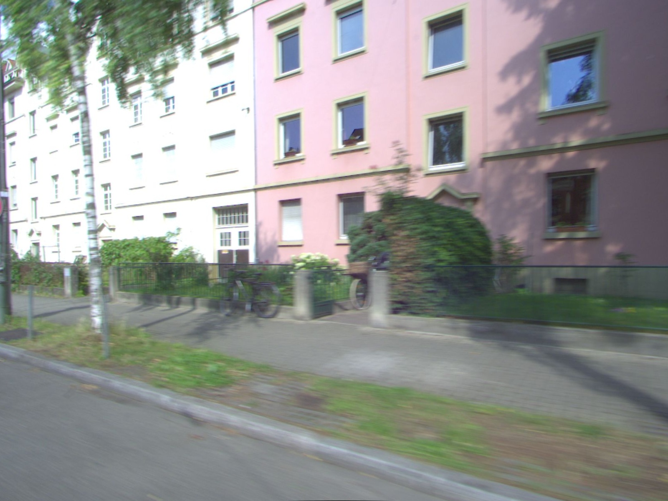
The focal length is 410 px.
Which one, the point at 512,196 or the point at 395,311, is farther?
the point at 512,196

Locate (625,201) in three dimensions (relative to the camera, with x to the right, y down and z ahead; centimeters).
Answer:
(731, -117, 1024)

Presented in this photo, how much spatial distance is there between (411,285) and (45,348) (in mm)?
6146

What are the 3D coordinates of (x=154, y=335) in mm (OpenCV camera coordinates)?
(-3344, 1517, 7643)

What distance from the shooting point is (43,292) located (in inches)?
588

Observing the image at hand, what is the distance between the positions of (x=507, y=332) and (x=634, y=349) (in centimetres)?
156

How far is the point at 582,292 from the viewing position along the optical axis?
10.8 meters

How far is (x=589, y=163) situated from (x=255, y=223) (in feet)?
39.9

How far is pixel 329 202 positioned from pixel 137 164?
13268 mm

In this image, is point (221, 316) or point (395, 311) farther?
point (221, 316)

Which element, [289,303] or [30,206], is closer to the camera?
[289,303]

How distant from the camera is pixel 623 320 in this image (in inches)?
245

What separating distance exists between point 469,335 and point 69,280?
13.6 m

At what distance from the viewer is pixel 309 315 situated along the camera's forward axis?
8348mm

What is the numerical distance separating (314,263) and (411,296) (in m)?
6.97

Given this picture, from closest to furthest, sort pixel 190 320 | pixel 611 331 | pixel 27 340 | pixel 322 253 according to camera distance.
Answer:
1. pixel 611 331
2. pixel 27 340
3. pixel 190 320
4. pixel 322 253

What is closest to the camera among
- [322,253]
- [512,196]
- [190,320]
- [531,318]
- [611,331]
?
[611,331]

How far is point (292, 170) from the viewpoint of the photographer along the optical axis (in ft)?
53.7

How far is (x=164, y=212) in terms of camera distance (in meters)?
21.1

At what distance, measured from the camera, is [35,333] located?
7863 millimetres

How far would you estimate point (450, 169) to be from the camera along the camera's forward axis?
1299cm

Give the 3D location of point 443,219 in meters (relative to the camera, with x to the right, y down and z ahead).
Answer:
(2.07, -0.55, 7.73)

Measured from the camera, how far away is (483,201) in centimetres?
1223
